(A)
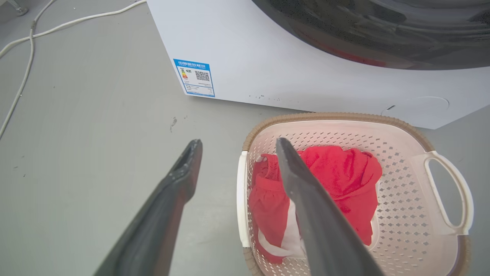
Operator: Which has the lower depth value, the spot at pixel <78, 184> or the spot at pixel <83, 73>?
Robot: The spot at pixel <78, 184>
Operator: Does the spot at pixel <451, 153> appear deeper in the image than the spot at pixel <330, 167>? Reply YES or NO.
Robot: YES
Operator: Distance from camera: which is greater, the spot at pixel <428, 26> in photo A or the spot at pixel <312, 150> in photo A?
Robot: The spot at pixel <312, 150> in photo A
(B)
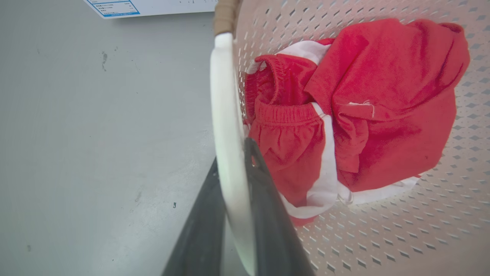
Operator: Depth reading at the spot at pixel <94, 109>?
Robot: ~14.5 inches
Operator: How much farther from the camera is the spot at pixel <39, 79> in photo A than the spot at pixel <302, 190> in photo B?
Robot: 13.0 inches
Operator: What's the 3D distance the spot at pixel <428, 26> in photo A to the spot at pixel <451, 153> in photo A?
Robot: ~16.9 inches
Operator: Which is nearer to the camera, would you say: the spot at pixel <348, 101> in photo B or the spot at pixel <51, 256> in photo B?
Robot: The spot at pixel <348, 101> in photo B
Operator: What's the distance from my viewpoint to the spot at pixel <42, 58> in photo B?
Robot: ~14.4 inches
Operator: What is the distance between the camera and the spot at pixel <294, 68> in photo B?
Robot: ~8.5 inches
